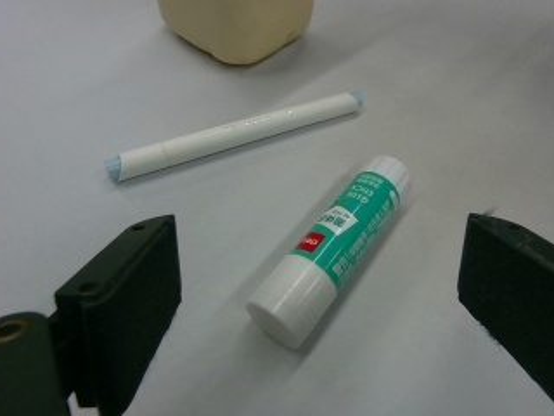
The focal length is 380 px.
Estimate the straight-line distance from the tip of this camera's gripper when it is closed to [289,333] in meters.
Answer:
0.046

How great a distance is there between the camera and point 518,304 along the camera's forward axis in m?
0.074

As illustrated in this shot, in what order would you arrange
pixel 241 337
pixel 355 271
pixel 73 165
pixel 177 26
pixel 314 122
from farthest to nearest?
pixel 177 26
pixel 314 122
pixel 73 165
pixel 355 271
pixel 241 337

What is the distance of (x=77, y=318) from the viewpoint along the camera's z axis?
0.064m

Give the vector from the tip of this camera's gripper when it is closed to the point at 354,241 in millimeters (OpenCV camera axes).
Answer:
(18, 6, 41)

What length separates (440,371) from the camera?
0.149 m

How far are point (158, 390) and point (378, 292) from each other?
98 mm

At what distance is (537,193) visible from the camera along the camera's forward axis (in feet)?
0.679

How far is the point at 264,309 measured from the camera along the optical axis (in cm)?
13.6

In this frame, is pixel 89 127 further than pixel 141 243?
Yes

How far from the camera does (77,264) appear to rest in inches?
6.47

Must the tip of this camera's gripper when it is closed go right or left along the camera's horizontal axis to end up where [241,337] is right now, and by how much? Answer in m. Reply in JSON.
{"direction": "left", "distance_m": 0.028}

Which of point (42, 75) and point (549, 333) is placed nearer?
point (549, 333)

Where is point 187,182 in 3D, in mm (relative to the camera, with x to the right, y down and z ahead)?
(-45, -13, 193)

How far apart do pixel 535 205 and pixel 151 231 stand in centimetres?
20.8

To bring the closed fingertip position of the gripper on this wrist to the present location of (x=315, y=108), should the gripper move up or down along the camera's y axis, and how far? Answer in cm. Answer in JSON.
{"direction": "up", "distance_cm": 6.5}

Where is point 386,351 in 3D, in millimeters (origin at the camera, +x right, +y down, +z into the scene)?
(45, 59, 153)

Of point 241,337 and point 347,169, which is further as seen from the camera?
point 347,169

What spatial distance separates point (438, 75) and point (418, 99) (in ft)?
0.118

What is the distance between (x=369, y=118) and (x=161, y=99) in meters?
0.126

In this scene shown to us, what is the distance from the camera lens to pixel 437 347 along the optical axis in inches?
6.10

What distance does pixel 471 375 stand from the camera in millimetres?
149

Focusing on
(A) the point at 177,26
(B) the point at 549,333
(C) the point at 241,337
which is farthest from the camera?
(A) the point at 177,26

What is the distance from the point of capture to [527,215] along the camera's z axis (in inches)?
7.77

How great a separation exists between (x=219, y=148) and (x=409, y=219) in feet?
0.346

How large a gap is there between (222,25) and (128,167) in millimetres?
99

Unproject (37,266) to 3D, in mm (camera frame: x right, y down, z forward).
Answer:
(-102, 25, 162)
